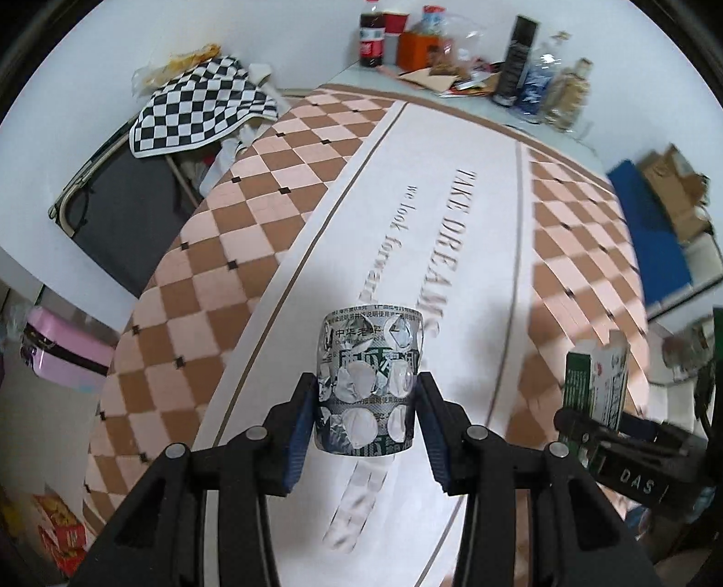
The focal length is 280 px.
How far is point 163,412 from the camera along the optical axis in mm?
208

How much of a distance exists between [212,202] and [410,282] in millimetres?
275

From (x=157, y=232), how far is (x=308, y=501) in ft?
3.104

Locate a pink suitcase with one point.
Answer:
(65, 356)

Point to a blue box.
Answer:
(653, 233)

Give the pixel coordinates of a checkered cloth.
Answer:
[201,100]

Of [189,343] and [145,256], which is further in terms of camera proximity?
[145,256]

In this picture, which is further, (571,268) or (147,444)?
(571,268)

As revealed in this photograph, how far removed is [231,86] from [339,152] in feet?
2.204

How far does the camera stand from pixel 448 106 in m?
0.458

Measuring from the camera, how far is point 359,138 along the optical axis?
1.257ft

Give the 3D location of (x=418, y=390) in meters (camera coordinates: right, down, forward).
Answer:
(0.023, 0.038, 0.105)

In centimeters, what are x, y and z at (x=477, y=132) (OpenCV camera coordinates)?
(20.6, -29.3, 41.5)

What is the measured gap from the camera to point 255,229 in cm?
30.1

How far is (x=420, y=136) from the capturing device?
393mm

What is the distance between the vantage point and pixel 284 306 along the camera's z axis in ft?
0.856

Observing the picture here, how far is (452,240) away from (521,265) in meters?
0.089

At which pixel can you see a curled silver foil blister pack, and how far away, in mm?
[370, 384], 96 mm

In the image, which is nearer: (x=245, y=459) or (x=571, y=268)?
(x=245, y=459)

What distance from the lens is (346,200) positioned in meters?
0.321

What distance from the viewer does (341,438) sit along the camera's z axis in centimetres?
9.2
